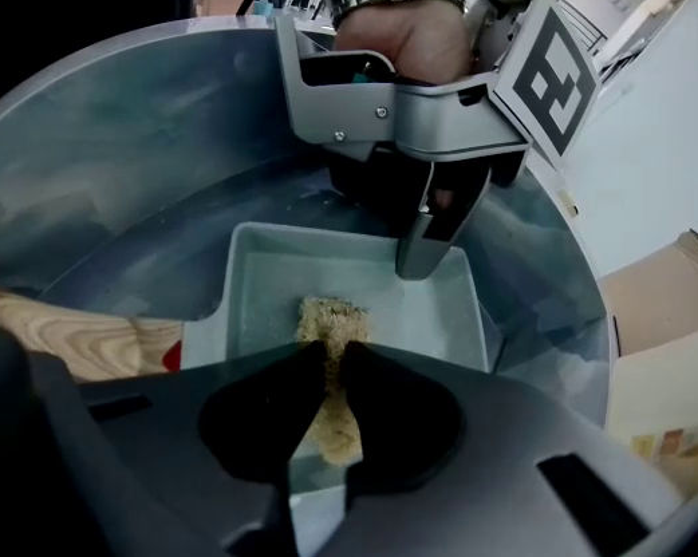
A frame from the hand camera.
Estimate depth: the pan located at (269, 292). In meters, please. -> 0.140 meters
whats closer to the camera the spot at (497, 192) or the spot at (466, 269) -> The spot at (497, 192)
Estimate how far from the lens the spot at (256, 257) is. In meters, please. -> 0.141 meters
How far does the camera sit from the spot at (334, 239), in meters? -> 0.137 meters
